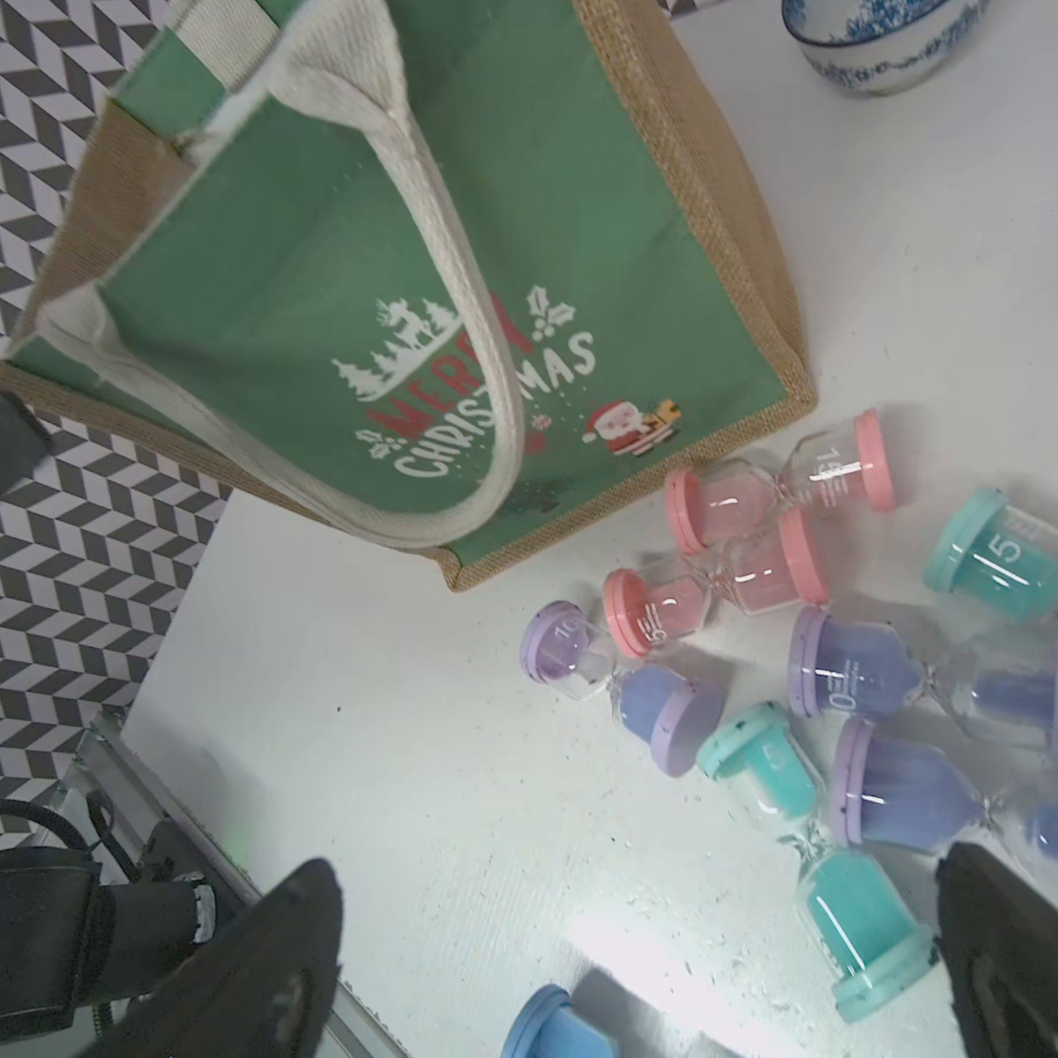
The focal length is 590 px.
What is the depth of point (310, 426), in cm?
23.9
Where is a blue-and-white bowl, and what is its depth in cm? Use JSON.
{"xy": [873, 46], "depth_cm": 32.5}
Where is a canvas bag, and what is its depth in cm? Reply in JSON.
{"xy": [273, 292], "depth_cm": 19.0}
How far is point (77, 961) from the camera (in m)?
0.325
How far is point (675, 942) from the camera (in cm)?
25.9
